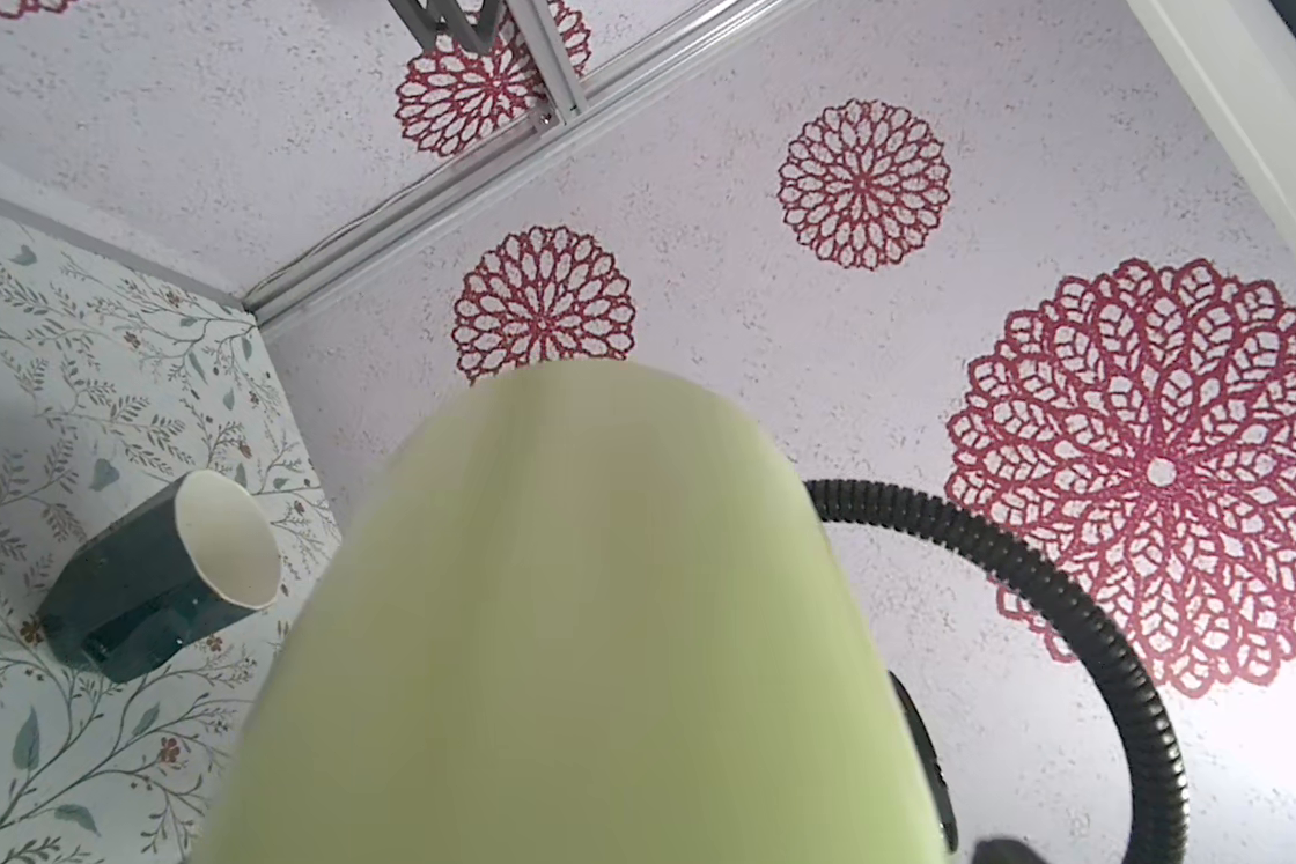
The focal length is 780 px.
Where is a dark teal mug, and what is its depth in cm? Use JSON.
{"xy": [178, 571], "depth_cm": 41.4}
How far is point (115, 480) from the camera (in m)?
0.551
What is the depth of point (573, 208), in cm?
85.6
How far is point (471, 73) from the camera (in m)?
0.746
